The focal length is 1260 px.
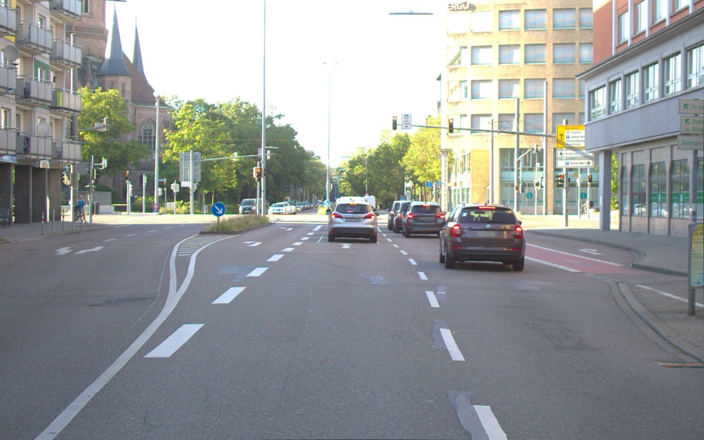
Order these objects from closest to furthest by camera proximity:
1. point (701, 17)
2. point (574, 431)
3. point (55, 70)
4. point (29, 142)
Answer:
1. point (574, 431)
2. point (701, 17)
3. point (29, 142)
4. point (55, 70)

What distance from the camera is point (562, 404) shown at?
9.80 meters

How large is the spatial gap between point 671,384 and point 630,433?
2.68 m

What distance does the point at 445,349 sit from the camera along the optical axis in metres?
13.2

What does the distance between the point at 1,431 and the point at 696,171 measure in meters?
43.2

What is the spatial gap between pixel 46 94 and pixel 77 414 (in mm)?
57504

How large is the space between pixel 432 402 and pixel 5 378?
395 cm

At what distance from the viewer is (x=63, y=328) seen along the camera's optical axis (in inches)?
598

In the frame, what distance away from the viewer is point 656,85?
53.8 metres

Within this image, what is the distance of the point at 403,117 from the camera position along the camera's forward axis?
2887 inches

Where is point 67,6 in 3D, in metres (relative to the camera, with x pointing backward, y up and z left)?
(-70.90, 11.74, 15.91)

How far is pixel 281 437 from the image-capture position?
26.8ft

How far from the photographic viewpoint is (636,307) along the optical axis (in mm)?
19513

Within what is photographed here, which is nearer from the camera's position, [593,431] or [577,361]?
[593,431]

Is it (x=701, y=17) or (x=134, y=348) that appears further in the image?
(x=701, y=17)

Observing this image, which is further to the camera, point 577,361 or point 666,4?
point 666,4

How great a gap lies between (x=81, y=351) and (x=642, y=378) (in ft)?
18.3

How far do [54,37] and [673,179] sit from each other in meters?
32.9

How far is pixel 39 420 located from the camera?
29.7 ft

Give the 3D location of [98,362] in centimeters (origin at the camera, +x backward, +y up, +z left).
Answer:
(-1205, -140, 242)

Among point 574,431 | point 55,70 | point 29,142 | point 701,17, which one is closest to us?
point 574,431

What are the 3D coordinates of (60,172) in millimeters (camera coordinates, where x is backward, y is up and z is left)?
(-74169, 2530, 17051)

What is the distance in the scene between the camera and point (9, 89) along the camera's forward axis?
2267 inches
